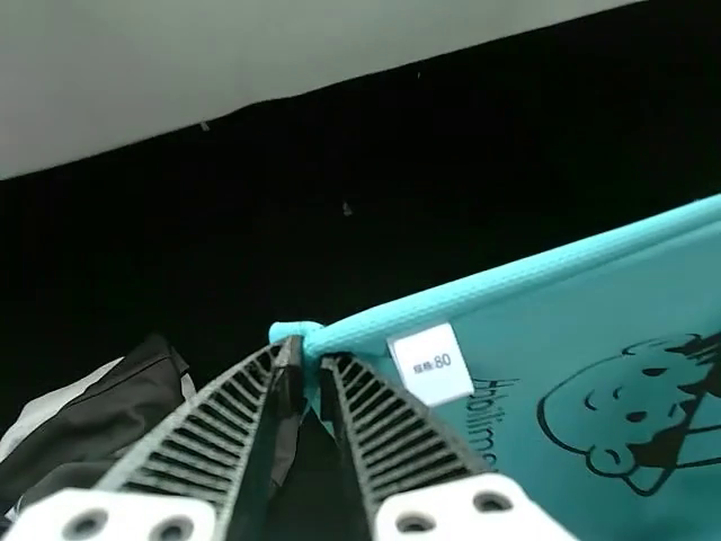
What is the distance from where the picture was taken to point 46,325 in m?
0.428

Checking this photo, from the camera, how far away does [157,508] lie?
2.82 inches

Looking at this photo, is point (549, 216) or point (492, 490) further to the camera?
point (549, 216)

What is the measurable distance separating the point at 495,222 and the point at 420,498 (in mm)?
325

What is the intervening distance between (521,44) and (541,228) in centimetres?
16.2

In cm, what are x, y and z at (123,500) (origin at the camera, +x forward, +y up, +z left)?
(7.3, -3.4, 3.2)

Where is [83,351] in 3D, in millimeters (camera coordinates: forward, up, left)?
(413, -70, 212)

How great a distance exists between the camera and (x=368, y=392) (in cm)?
10.8

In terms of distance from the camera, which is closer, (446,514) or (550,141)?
(446,514)

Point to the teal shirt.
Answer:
[541, 339]

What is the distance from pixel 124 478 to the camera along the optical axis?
0.263 feet

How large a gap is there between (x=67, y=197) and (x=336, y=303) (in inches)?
11.51

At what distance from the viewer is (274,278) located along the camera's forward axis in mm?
396

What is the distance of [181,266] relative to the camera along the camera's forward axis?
42.1 centimetres

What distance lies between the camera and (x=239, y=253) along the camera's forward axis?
413 millimetres

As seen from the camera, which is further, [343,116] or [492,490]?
[343,116]

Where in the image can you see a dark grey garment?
(79, 418)

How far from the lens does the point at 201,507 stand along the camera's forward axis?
2.85 inches

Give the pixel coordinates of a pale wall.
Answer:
(227,46)

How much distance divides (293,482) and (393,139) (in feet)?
0.890
